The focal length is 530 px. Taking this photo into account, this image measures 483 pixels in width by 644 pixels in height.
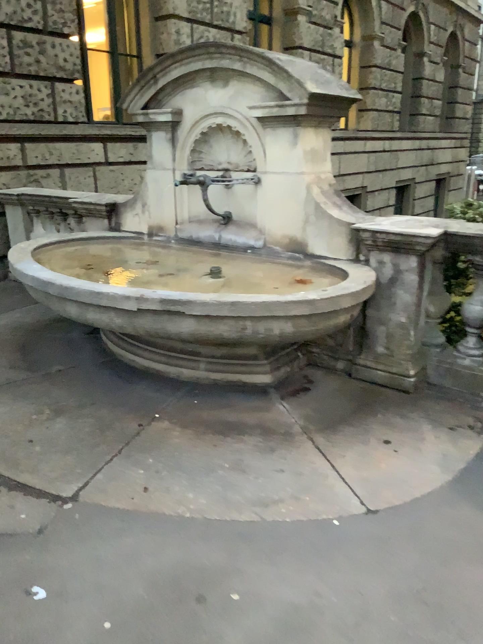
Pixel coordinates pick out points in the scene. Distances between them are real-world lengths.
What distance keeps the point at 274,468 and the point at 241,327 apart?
0.74 meters

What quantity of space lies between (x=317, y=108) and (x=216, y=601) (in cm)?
299

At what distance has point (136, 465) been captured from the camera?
2699mm

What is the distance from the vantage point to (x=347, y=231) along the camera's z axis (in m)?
3.54

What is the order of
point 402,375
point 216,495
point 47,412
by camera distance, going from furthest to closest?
1. point 402,375
2. point 47,412
3. point 216,495

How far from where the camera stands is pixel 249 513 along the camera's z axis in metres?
2.36

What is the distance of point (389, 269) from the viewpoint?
11.0ft

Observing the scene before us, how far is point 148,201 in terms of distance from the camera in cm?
459

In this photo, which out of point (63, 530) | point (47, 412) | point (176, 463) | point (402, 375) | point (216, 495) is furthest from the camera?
point (402, 375)

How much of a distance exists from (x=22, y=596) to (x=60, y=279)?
1.82m

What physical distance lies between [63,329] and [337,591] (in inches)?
134

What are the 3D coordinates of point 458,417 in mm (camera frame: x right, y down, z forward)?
(1284, 607, 3141)

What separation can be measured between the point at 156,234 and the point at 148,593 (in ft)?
10.5

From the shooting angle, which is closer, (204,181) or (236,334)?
(236,334)

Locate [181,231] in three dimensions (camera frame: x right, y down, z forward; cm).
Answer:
(-50, -70, 446)

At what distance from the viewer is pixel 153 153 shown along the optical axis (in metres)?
4.43

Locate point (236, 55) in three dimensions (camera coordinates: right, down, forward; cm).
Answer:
(-3, -177, 363)

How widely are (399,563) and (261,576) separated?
54 centimetres

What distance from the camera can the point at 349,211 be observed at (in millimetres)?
3576

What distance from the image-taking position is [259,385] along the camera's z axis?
3.53m

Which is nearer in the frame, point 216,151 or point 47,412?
point 47,412

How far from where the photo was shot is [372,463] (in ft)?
8.93

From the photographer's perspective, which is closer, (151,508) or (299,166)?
(151,508)
